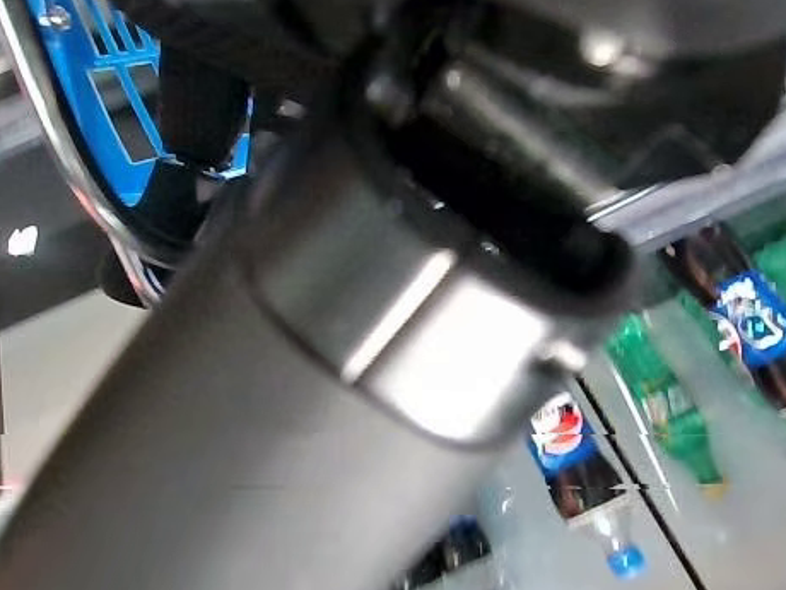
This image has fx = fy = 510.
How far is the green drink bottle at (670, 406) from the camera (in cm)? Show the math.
Real span ≈ 5.6 cm
Endpoints: (648, 421), (688, 395)
Span in pixels = √((688 - 648)² + (421 - 395)²) = 48 px
Distance = focal length × real span / span in pixels = 510 × 5.6 / 48 = 59.5 cm
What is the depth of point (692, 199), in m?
0.445
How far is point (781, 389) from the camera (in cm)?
42.6
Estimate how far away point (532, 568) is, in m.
0.591
